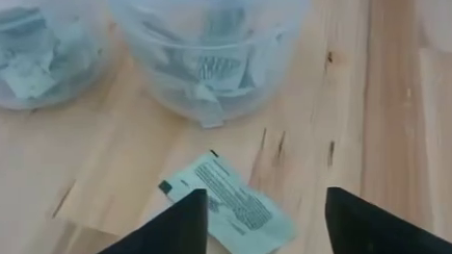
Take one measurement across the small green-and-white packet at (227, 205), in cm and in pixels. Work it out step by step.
Actual size ≈ 6.0 cm
Endpoints: (184, 167), (276, 249)
Size in the image = √((276 - 184)² + (249 - 167)²) = 123 px
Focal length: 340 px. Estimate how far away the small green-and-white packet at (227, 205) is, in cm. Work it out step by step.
Distance = focal length · actual size / size in the image = 340 · 6.0 / 123 = 16.6 cm
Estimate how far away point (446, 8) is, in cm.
26.6
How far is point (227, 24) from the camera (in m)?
0.137
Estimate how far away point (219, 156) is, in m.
0.175
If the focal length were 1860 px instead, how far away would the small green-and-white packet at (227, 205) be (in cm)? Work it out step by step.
Distance = focal length · actual size / size in the image = 1860 · 6.0 / 123 = 90.7 cm
